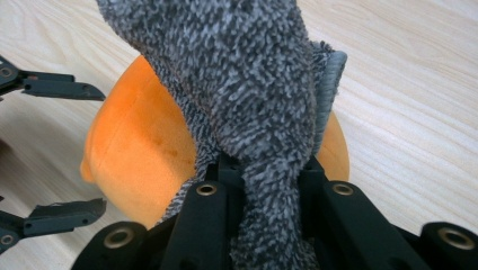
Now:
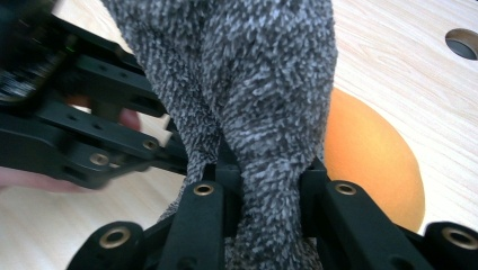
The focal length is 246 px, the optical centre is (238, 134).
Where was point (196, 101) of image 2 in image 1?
moved
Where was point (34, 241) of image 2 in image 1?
out of view
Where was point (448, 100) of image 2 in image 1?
[412, 49]
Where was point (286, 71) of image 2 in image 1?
moved
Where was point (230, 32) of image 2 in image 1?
moved
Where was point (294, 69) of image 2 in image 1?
moved
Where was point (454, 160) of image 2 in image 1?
[415, 120]
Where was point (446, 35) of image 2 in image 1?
out of view
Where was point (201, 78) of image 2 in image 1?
moved
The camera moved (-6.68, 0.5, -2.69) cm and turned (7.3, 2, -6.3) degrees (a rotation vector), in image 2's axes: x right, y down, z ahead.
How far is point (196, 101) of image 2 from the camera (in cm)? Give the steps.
Match in image 1: it moved, so can't triangulate
Depth ≈ 7.9 cm
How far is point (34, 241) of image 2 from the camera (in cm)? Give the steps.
Match in image 1: out of view, so can't triangulate
Depth ≈ 19.6 cm
